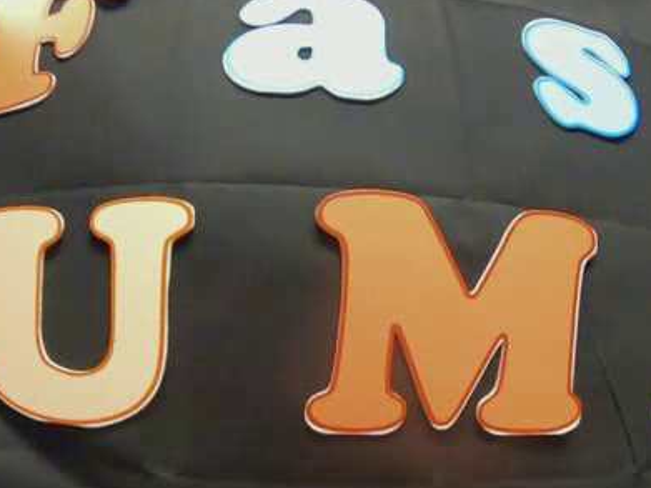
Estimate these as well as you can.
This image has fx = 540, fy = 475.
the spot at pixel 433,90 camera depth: 72 cm.
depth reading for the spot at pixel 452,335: 64 cm.
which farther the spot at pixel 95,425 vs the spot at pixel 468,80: The spot at pixel 468,80.
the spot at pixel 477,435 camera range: 63 cm.
